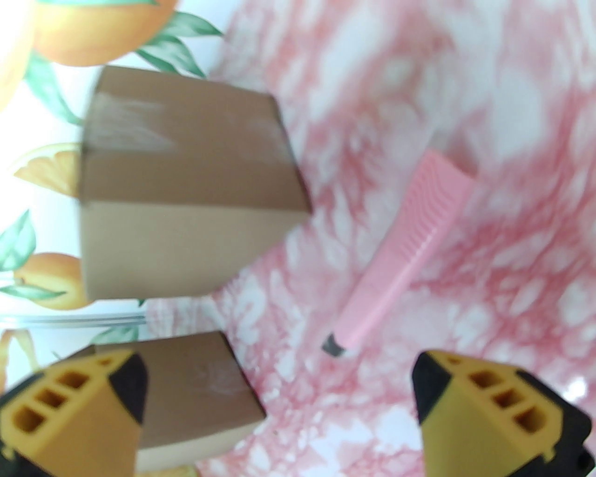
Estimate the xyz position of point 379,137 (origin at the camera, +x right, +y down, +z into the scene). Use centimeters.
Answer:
(6.4, -5.5, 18.5)

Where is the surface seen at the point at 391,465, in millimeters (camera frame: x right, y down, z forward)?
(83, 178, 160)

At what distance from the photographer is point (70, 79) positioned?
35.0cm

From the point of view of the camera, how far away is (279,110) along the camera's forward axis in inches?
10.82

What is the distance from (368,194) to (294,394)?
19.1cm

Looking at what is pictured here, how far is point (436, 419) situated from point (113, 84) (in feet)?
0.862

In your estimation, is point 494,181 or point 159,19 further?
point 159,19

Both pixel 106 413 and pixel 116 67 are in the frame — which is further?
pixel 116 67

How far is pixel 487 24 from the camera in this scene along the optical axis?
11.1 cm

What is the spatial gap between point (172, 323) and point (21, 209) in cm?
40.5

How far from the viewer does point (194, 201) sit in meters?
0.182

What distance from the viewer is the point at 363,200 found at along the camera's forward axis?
19.7 cm

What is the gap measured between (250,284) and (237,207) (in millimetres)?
137

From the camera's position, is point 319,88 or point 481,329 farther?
point 319,88

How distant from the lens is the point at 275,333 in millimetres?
280

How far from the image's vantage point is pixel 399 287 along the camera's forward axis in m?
0.172

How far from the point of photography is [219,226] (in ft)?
0.693
